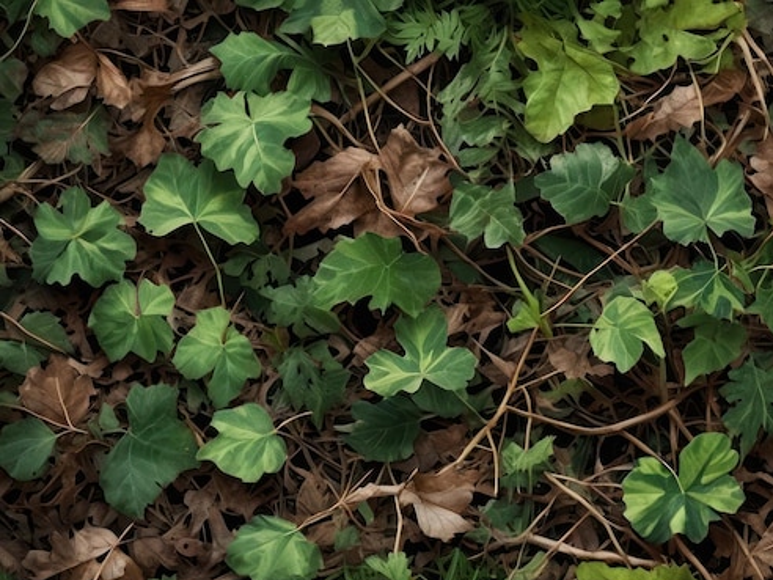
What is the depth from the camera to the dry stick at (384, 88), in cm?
149.9
